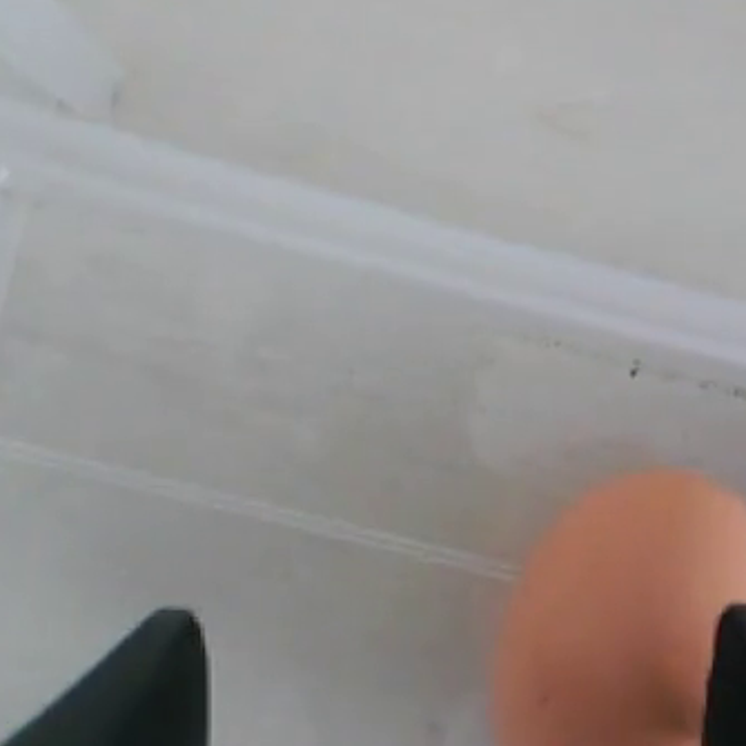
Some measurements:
how much do we shift the wrist sideways to center the fingers on the smooth orange-brown oval egg at (629, 584) My estimate is 2.1 cm to the right.
What is the forward (approach-axis) distance from the jaw tips to the smooth orange-brown oval egg at (629, 584)? Around 1.9 cm forward.
